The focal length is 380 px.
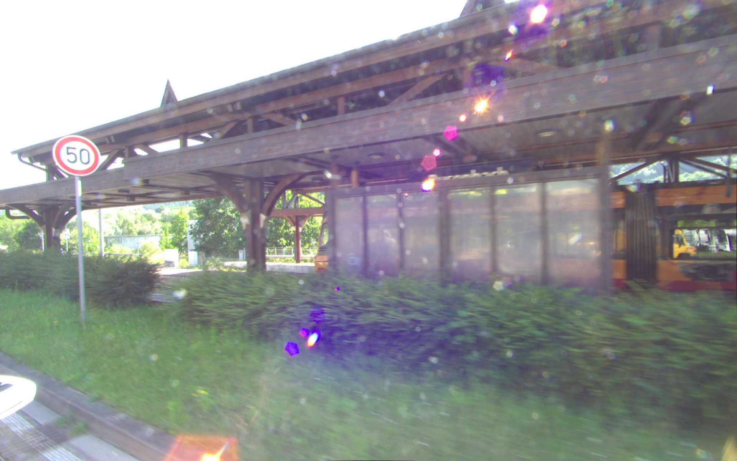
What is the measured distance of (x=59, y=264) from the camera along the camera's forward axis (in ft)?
28.0

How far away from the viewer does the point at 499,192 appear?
4734 mm

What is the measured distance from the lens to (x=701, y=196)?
10754mm

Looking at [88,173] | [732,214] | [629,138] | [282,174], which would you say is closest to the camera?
[629,138]

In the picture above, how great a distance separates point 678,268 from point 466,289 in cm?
1049

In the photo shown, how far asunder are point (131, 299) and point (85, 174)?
8.56ft

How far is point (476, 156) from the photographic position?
20.3 feet

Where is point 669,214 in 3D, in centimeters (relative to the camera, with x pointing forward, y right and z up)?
(1111, 887, 64)

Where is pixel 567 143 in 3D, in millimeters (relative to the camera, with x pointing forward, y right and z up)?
(5807, 3056, 1389)

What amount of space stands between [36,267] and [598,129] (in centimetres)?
1202

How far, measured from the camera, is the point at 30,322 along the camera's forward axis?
6.03m

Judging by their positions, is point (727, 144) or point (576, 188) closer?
point (576, 188)

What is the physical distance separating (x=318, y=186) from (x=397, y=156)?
3722mm

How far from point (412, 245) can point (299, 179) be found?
3.71m

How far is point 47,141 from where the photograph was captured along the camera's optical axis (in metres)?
11.7

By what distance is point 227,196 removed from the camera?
29.8ft

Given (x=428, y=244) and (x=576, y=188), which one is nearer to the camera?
(x=576, y=188)

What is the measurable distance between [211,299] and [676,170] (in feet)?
56.6

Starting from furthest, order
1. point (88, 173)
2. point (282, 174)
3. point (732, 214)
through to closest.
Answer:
point (732, 214), point (282, 174), point (88, 173)

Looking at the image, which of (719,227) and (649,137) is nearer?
(649,137)

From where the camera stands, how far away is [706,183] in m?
11.5

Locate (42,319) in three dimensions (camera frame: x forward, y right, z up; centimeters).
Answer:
(616, -534, -129)

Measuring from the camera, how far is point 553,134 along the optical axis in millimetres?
4795
